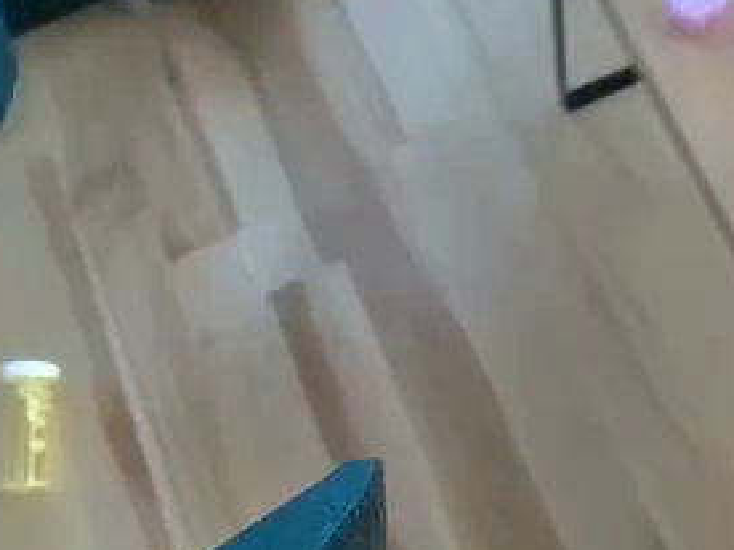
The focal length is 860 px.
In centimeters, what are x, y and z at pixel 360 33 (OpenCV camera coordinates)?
(-0.1, -13.7, 50.8)

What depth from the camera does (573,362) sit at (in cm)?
41.5

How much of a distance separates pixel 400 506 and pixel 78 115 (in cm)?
29.6

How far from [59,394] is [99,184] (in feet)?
0.39

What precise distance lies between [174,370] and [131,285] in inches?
2.19

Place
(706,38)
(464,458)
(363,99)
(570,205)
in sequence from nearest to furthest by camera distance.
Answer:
(706,38) → (464,458) → (570,205) → (363,99)

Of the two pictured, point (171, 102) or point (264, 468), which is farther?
point (171, 102)

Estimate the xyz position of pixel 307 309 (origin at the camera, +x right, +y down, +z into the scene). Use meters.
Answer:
(-0.029, 0.019, 0.459)

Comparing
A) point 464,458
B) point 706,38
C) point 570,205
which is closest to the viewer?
point 706,38

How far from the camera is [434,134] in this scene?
0.48 m

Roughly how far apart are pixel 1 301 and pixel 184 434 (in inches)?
5.29

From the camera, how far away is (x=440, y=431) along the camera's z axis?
0.42 m

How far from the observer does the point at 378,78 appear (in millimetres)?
495

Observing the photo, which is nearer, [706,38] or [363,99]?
[706,38]

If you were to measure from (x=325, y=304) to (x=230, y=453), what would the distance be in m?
0.09

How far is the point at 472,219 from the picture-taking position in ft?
1.49

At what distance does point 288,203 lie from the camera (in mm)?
483

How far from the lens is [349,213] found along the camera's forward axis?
47.2 centimetres

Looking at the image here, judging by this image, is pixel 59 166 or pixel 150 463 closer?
pixel 150 463

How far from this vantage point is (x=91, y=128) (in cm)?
52.9

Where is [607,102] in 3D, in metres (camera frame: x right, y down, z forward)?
(0.130, -0.093, 0.457)

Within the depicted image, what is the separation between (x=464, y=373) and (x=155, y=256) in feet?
0.60

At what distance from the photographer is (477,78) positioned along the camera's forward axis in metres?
0.48
